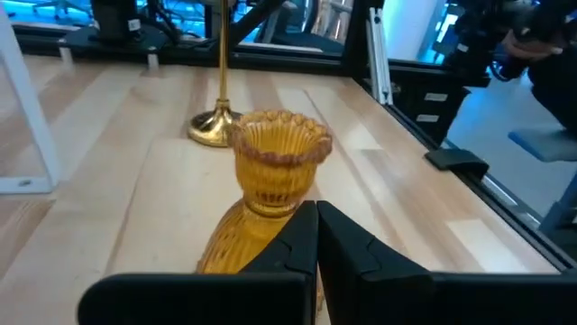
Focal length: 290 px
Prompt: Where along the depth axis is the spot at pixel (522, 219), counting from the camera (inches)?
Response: about 9.5 in

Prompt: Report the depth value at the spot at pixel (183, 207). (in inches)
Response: about 8.1 in

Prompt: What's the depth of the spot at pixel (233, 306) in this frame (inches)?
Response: about 1.4 in

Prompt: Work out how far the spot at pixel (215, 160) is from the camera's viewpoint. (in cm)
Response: about 25.7 cm

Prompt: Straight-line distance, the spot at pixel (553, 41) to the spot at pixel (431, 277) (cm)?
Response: about 60.2 cm

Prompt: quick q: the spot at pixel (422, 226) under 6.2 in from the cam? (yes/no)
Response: no

